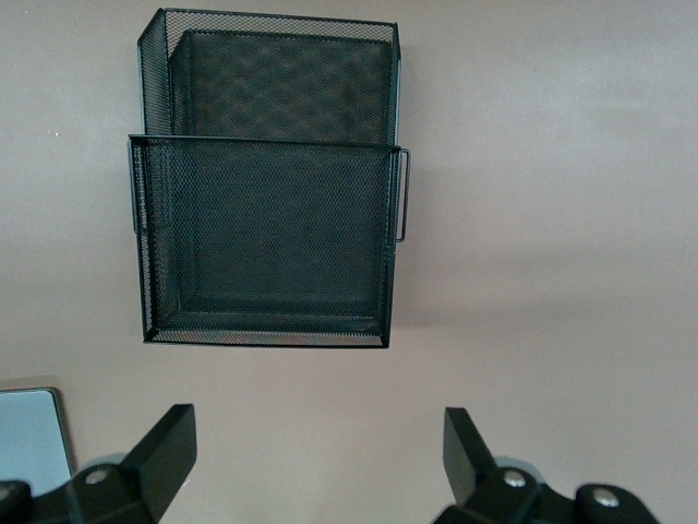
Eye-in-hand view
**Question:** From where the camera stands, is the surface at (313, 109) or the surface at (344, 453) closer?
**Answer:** The surface at (313, 109)

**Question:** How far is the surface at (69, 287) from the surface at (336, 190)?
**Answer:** 38.5 centimeters

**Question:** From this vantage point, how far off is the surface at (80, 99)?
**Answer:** 50.8 centimeters

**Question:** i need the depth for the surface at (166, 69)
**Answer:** 43.8 centimeters

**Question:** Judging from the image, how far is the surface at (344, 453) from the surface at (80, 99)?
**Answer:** 58.8 centimeters

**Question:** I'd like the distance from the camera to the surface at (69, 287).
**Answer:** 55.5 centimeters

